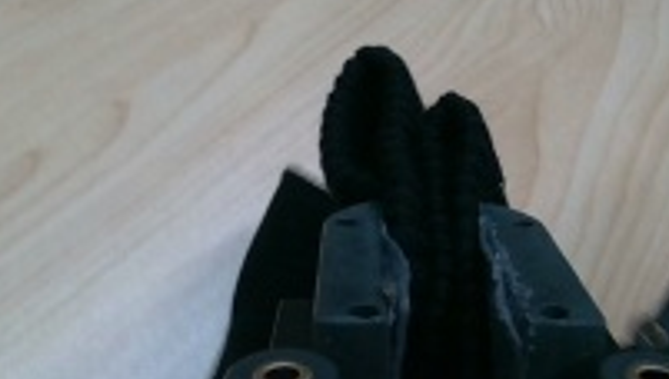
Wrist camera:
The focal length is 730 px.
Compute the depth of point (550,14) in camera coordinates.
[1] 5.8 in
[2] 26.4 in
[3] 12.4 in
3
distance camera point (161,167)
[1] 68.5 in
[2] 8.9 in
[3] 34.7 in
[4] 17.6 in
2
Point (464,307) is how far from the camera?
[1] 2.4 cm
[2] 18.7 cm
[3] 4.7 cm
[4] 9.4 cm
4
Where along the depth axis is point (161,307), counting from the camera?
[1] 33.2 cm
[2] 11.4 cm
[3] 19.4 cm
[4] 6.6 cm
3
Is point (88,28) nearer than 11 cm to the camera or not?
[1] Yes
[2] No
2
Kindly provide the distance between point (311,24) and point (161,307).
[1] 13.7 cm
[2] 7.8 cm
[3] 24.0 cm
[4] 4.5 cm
1
